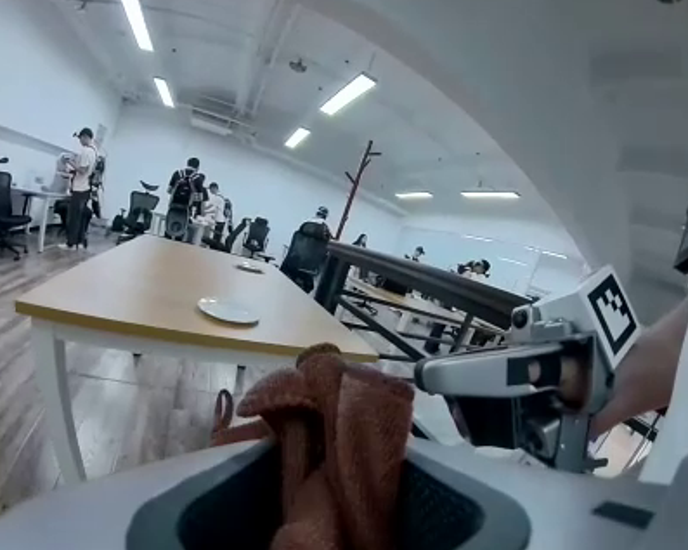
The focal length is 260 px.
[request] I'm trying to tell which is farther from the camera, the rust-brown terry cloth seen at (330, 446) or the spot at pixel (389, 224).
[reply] Probably the spot at pixel (389, 224).
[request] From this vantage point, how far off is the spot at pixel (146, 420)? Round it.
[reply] Maybe 3 feet.
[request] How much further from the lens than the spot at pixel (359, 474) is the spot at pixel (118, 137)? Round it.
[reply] Estimated 12 feet.
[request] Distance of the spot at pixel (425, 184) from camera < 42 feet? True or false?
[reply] true
